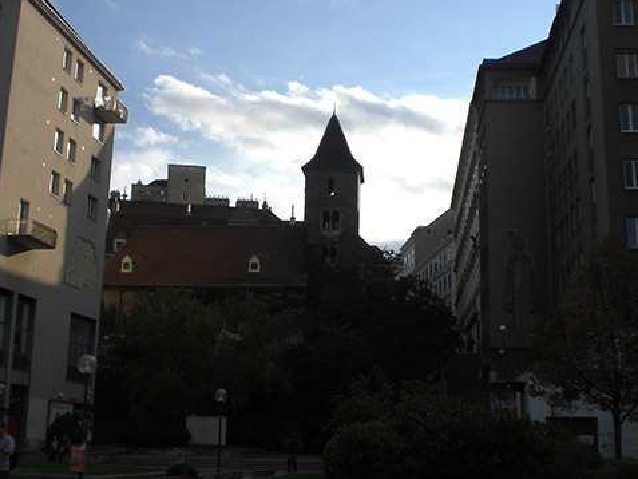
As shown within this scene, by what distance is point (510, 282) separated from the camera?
54.9 meters

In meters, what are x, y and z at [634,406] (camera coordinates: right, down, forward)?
(11.42, 6.02, 30.53)

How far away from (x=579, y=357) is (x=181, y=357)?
1024 inches

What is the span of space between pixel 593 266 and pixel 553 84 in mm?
24941

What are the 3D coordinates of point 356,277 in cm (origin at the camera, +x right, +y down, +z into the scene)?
(306, 311, 6948)

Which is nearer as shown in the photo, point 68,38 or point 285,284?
point 68,38

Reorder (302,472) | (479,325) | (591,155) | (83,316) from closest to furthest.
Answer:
(302,472), (591,155), (83,316), (479,325)

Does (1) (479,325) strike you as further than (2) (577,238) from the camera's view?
Yes

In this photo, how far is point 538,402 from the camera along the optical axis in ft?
136

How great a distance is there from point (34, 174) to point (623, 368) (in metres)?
32.8

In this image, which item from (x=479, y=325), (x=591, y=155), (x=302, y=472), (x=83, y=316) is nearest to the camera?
(x=302, y=472)

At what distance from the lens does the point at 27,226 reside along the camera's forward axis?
4492cm

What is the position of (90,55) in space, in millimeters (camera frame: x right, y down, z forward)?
(-14578, -11723, 54813)

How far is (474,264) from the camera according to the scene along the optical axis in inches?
2812

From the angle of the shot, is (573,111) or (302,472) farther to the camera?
(573,111)

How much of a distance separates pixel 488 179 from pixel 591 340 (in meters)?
27.2

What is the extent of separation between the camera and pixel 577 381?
31076 millimetres

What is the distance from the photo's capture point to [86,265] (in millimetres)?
53529

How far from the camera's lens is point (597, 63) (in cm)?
4370

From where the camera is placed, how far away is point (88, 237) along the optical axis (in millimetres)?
54336

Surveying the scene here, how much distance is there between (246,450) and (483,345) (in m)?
20.4

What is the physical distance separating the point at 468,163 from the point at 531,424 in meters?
63.7

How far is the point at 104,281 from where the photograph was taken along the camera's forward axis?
259 feet
